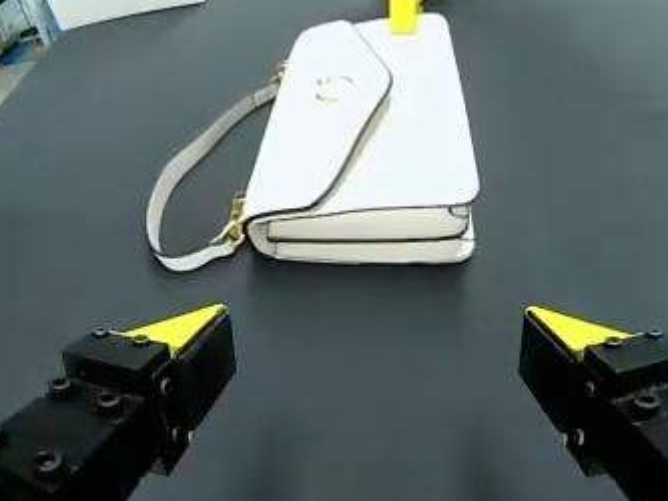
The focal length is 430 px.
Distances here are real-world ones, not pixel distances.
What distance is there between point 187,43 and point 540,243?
0.454 m

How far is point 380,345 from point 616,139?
26.3 cm

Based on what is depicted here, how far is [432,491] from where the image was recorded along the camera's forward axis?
0.634 ft

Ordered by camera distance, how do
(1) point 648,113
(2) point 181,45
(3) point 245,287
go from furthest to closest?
(2) point 181,45, (1) point 648,113, (3) point 245,287

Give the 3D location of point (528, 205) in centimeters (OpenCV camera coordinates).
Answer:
(13.6, -2.8, 27.6)

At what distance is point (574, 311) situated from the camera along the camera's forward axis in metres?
0.231

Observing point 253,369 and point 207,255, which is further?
point 207,255

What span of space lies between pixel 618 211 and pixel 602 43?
0.833ft

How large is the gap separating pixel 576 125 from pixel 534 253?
5.61 inches

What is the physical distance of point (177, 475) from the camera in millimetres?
210

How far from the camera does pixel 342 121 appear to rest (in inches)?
10.16

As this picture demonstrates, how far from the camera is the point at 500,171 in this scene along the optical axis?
0.295 metres

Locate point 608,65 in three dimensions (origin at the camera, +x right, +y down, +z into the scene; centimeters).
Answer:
(29.2, -18.6, 34.9)

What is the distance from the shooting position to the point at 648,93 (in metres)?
0.320

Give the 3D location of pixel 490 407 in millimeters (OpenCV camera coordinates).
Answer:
(82, 90, 212)

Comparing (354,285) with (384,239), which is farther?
(354,285)

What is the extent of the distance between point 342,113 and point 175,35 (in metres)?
0.357

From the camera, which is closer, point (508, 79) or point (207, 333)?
point (207, 333)

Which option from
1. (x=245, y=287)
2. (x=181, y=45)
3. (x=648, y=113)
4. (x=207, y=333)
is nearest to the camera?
(x=207, y=333)

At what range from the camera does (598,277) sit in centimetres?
23.8

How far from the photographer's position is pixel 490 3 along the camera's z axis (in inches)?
17.10

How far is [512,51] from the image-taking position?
0.374 metres
